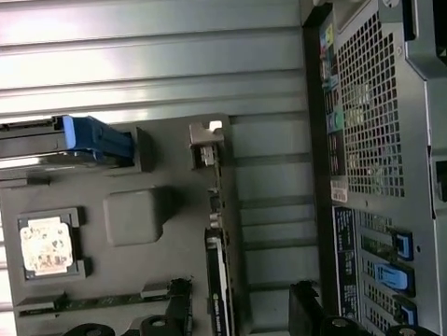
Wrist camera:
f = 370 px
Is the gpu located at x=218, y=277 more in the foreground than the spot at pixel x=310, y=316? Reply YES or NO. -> NO
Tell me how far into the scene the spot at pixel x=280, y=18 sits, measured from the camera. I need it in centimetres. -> approx. 34.5 cm
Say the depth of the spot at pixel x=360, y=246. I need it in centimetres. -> approx. 31.9 cm
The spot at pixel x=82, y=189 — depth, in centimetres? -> approx. 33.3 cm
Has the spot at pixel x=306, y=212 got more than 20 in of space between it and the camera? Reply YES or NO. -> NO
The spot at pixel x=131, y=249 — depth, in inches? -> approx. 13.1 in
